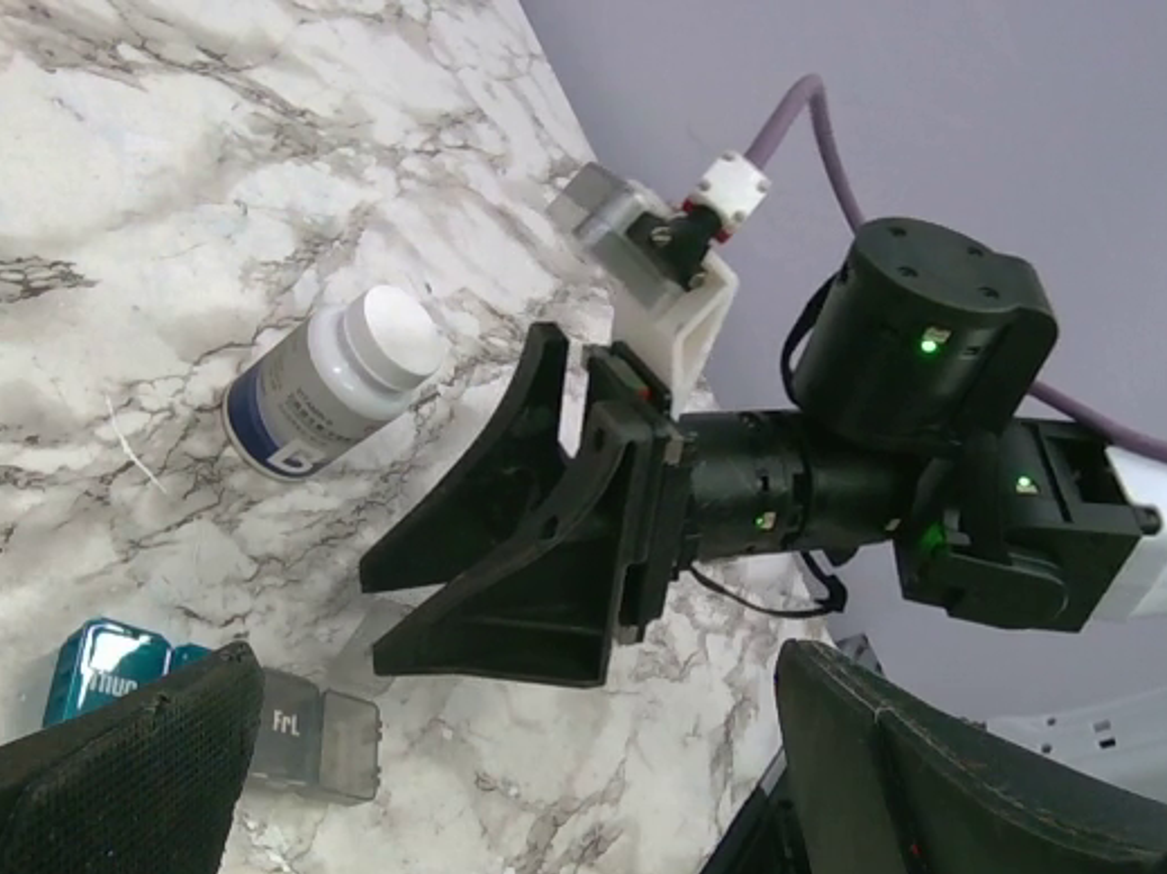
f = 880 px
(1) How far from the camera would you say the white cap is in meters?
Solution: Depth: 0.326 meters.
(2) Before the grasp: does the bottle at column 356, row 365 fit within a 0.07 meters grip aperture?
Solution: yes
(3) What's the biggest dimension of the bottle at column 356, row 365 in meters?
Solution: About 0.094 meters, I think.
